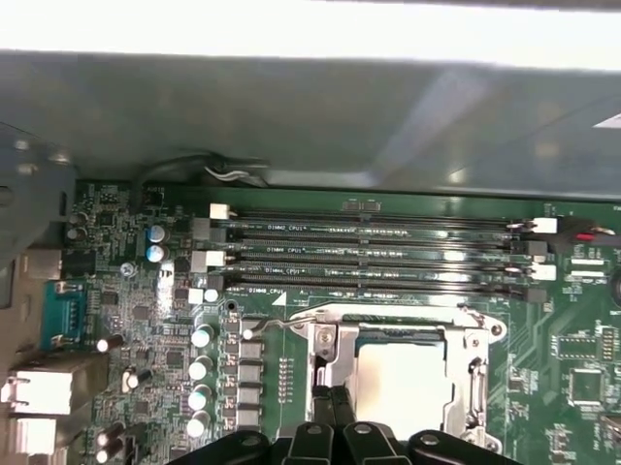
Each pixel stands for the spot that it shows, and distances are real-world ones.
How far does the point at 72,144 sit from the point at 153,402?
0.404 feet

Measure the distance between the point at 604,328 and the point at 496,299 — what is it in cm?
5.5

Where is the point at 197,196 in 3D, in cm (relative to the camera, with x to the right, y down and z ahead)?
(-5.4, -2.0, 18.3)

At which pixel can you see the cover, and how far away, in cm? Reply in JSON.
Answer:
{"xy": [344, 356], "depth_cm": 17.4}

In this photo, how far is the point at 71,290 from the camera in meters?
0.18

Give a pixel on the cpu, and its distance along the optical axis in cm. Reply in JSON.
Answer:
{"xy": [404, 382], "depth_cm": 17.4}

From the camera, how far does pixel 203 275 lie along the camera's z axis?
0.18 m

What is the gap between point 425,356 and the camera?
6.85 inches

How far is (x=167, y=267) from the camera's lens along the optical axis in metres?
0.18

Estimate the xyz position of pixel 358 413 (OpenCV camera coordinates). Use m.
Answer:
(0.022, 0.080, 0.174)

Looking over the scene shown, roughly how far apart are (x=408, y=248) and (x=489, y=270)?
4.0cm

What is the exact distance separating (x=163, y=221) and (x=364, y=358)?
0.374 feet

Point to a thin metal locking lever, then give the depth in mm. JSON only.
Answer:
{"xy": [280, 324], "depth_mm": 174}

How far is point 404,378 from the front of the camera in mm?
174

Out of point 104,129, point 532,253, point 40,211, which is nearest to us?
point 104,129

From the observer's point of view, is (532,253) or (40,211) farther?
(532,253)

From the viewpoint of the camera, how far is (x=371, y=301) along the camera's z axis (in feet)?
0.60

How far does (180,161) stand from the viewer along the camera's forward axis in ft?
0.45

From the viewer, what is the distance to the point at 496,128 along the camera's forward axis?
9.2 centimetres
